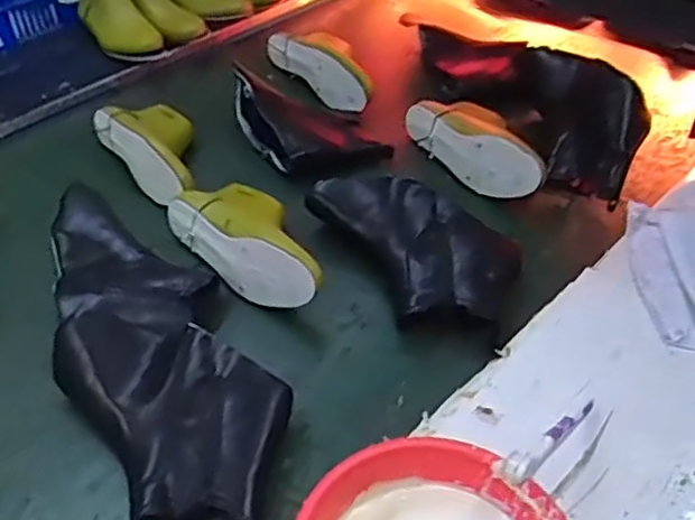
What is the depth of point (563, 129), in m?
0.960
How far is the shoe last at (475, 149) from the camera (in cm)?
96.1
